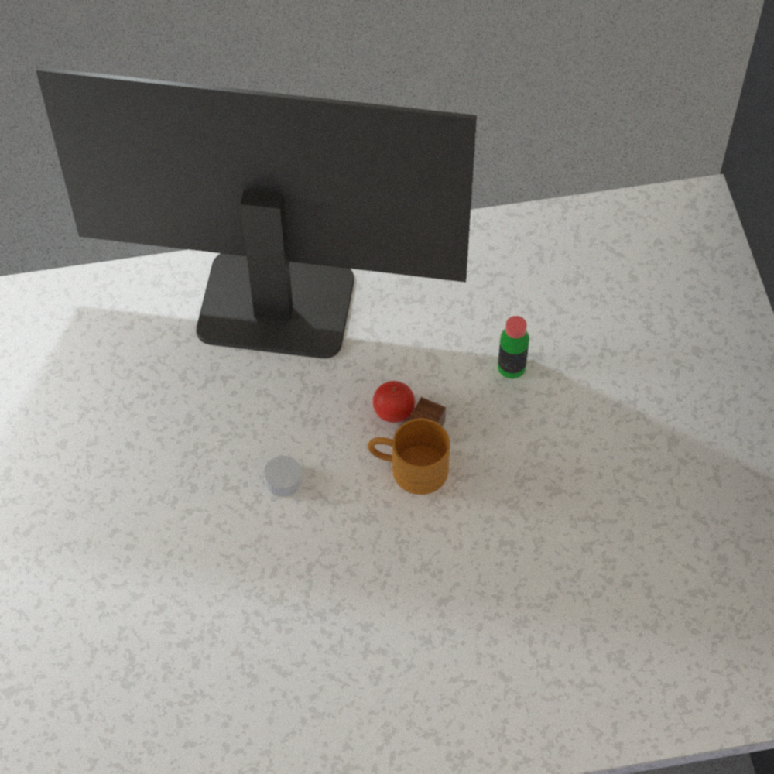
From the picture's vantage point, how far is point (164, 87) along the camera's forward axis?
216.1 centimetres

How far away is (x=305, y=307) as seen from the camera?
99.91 inches

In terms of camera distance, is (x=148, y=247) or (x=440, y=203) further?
(x=148, y=247)

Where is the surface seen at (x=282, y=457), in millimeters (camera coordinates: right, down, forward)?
(-147, 100, 2384)

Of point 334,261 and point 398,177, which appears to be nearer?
point 398,177

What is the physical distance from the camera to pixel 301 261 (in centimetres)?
243.9

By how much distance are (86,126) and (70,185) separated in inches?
5.45

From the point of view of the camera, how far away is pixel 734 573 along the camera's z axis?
2313mm

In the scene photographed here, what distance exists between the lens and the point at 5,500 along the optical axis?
237.7 cm

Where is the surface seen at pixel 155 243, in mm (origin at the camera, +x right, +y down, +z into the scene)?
(-335, -208, 2453)

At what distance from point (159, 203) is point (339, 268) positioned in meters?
0.331

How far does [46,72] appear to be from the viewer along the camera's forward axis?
2169 millimetres

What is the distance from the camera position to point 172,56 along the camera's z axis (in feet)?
12.929

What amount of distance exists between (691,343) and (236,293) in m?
0.685

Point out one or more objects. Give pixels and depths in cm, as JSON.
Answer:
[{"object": "mug", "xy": [417, 455], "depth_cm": 240.9}, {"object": "cap", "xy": [282, 476], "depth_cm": 236.8}]

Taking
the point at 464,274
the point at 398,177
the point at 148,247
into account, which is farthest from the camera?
the point at 148,247

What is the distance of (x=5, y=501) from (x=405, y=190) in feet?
2.336

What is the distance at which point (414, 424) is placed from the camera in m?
2.363
